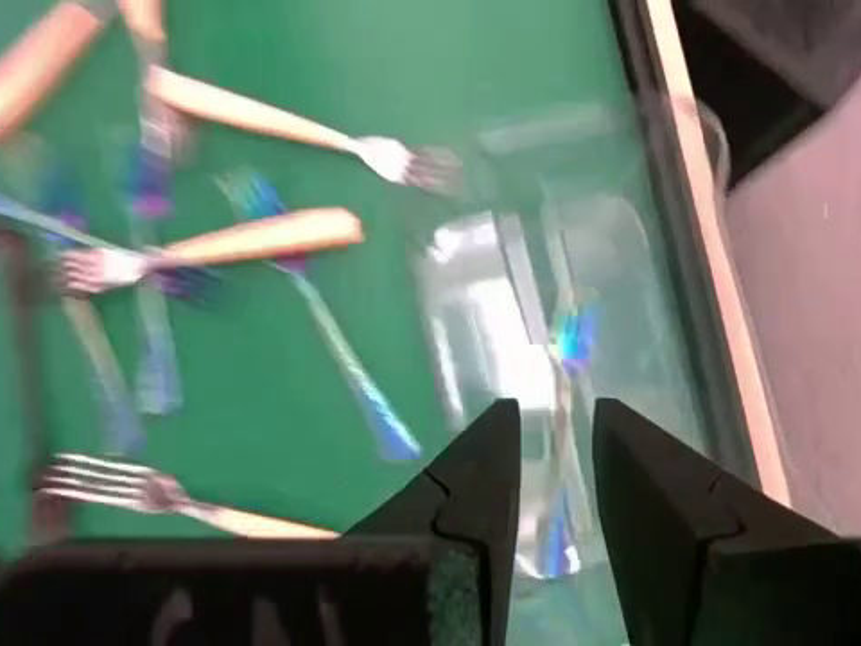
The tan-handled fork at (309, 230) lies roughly 0.297m from the fingertips.
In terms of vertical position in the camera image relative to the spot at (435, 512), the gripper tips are further up.
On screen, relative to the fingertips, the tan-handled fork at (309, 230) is higher.
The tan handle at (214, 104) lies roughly 0.372m from the fingertips.
